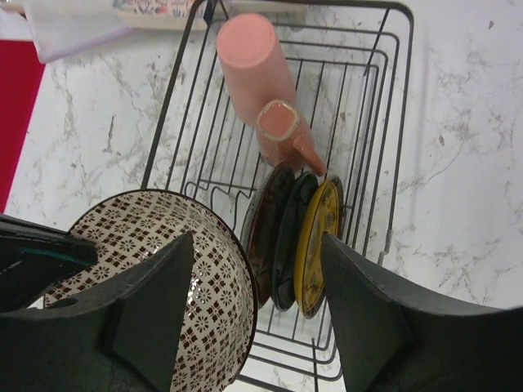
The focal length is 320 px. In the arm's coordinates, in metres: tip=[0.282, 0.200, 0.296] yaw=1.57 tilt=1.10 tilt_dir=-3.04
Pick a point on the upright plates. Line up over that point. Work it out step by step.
Upright plates: pixel (302, 237)
Spot straight below the gripper: (291, 254)
Error right in the picture: about 0.011 m
Error up in the picture: about 0.014 m
Picture right, in the arm's axes = (cos(yaw), sin(yaw)) = (cos(1.57), sin(1.57)) = (0.001, 1.000)
Picture up, in the arm's axes = (-sin(yaw), cos(yaw)) = (-1.000, 0.001)
Move = error right * picture right + error up * picture up = 0.011 * (0.001, 1.000) + 0.014 * (-1.000, 0.001) = (-0.014, 0.011) m
Goal = tip + move = (0.282, 0.200) + (-0.014, 0.011) = (0.268, 0.211) m
Length of the move = sqrt((-0.014)^2 + 0.011^2) = 0.018 m
Already lined up (within 0.02 m)? 0.018 < 0.02, so yes
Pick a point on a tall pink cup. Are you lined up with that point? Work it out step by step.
Tall pink cup: pixel (249, 57)
Spot straight below the gripper: (291, 254)
Error right in the picture: about -0.031 m
Error up in the picture: about 0.187 m
Picture right, in the arm's axes = (cos(yaw), sin(yaw)) = (cos(1.57), sin(1.57)) = (0.001, 1.000)
Picture up, in the arm's axes = (-sin(yaw), cos(yaw)) = (-1.000, 0.001)
Move = error right * picture right + error up * picture up = -0.031 * (0.001, 1.000) + 0.187 * (-1.000, 0.001) = (-0.187, -0.031) m
Goal = tip + move = (0.282, 0.200) + (-0.187, -0.031) = (0.095, 0.169) m
Length of the move = sqrt((-0.187)^2 + (-0.031)^2) = 0.190 m
Lined up (within 0.02 m)? 0.190 >= 0.02, so no
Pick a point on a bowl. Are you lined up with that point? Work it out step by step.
Bowl: pixel (212, 278)
Spot straight below the gripper: (291, 254)
Error right in the picture: about -0.037 m
Error up in the picture: about -0.018 m
Picture right, in the arm's axes = (cos(yaw), sin(yaw)) = (cos(1.57), sin(1.57)) = (0.001, 1.000)
Picture up, in the arm's axes = (-sin(yaw), cos(yaw)) = (-1.000, 0.001)
Move = error right * picture right + error up * picture up = -0.037 * (0.001, 1.000) + (-0.018) * (-1.000, 0.001) = (0.018, -0.037) m
Goal = tip + move = (0.282, 0.200) + (0.018, -0.037) = (0.300, 0.163) m
Length of the move = sqrt(0.018^2 + (-0.037)^2) = 0.041 m
Lined up (within 0.02 m)? 0.041 >= 0.02, so no
